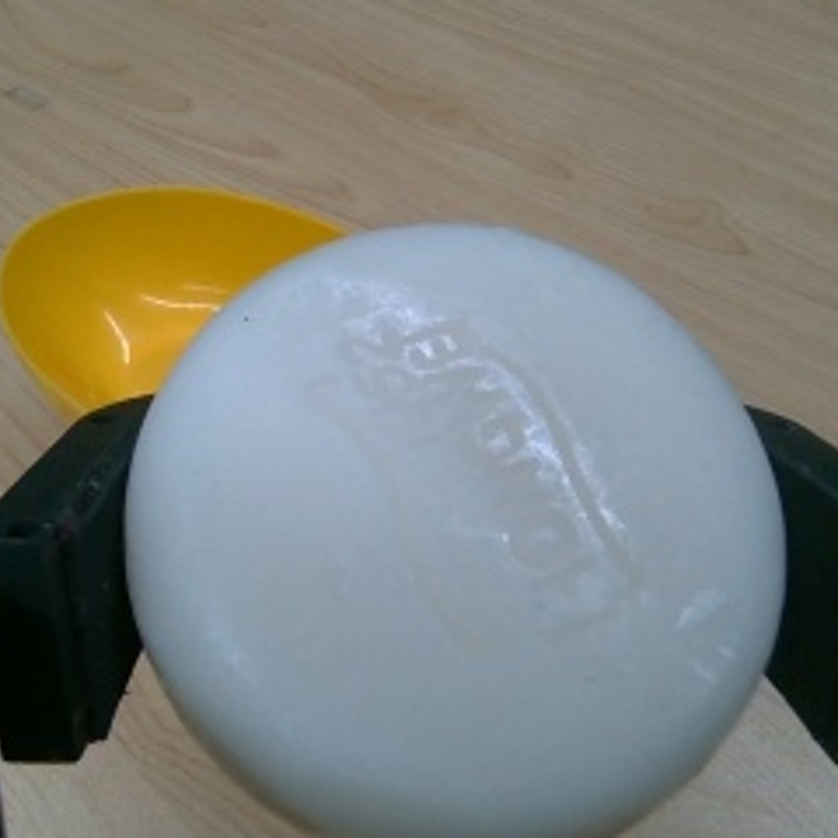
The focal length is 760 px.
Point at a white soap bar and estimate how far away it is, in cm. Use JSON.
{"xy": [455, 515], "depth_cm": 6.9}
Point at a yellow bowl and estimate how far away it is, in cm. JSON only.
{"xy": [123, 270], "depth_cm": 20.9}
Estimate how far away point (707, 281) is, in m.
0.25
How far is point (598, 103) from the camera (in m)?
0.30
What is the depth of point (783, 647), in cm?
8.0
